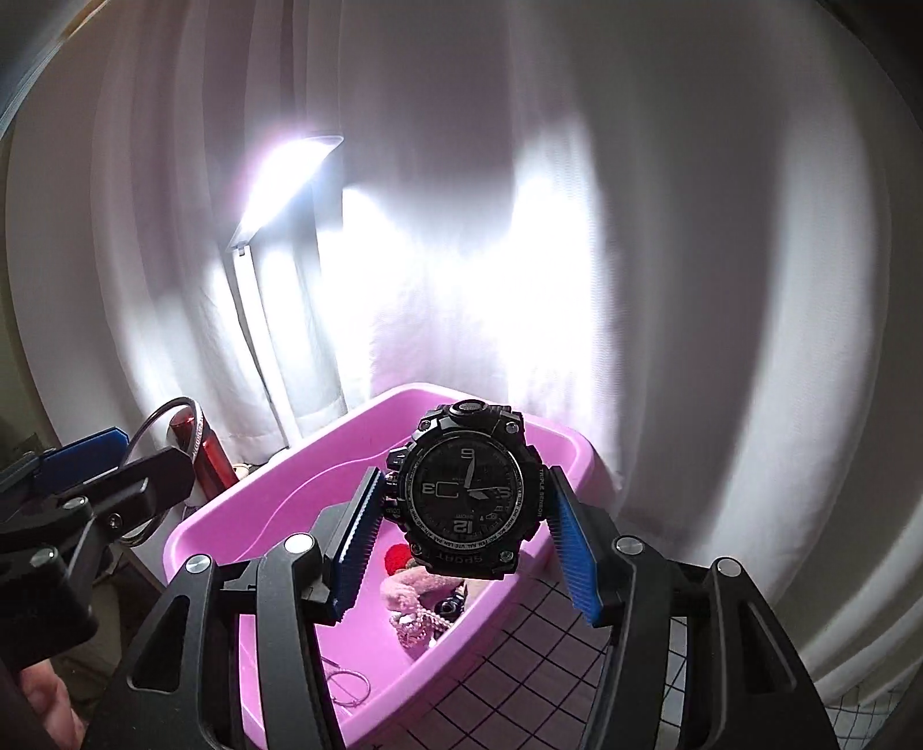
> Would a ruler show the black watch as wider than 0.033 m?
Yes
